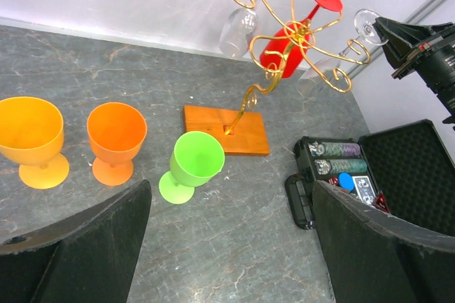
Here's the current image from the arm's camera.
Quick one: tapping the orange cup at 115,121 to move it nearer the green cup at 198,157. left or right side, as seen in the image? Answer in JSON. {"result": "left"}
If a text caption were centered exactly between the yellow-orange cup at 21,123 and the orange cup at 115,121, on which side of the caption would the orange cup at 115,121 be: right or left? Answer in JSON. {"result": "right"}
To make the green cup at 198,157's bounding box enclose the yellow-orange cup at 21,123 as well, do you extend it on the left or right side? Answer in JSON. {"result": "left"}
